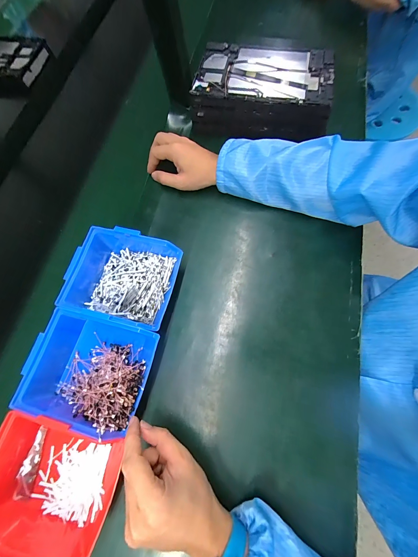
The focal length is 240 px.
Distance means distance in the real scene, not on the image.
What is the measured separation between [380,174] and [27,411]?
0.502 meters

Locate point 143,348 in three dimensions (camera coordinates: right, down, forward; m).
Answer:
(-0.092, 0.099, 0.354)

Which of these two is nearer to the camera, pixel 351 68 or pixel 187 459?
pixel 187 459

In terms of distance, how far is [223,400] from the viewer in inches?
13.09

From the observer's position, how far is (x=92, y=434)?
0.276 meters

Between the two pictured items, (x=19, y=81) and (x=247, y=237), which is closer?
(x=247, y=237)

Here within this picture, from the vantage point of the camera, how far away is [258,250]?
0.393 m

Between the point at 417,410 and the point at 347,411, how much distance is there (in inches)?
3.29

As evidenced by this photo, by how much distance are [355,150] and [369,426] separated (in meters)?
0.393

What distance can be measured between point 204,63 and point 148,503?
2.118 ft

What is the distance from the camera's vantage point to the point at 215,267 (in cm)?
39.4

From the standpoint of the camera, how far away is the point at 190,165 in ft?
1.304

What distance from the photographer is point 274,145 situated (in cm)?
37.6

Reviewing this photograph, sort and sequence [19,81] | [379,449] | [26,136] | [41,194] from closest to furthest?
[379,449], [19,81], [26,136], [41,194]

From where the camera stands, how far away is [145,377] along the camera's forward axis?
0.313 metres

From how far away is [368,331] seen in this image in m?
0.356

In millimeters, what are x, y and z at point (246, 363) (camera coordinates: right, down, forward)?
(55, 121, 344)

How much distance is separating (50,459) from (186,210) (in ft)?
1.295

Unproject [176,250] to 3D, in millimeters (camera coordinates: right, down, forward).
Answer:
(-46, -42, 358)

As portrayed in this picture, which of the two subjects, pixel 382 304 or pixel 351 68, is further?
pixel 351 68

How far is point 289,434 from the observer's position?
1.013ft

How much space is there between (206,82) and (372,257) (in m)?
0.967

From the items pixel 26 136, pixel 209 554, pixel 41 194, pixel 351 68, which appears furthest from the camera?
pixel 41 194
